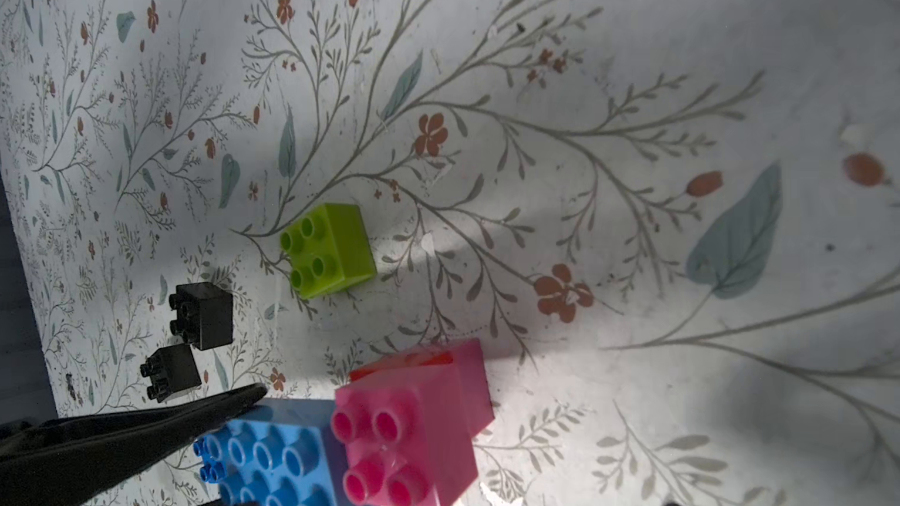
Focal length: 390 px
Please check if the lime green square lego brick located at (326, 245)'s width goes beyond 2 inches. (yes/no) no
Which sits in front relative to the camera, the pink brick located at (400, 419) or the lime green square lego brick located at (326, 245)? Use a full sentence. Of the pink brick located at (400, 419) and the lime green square lego brick located at (326, 245), the one in front from the camera's view is the pink brick.
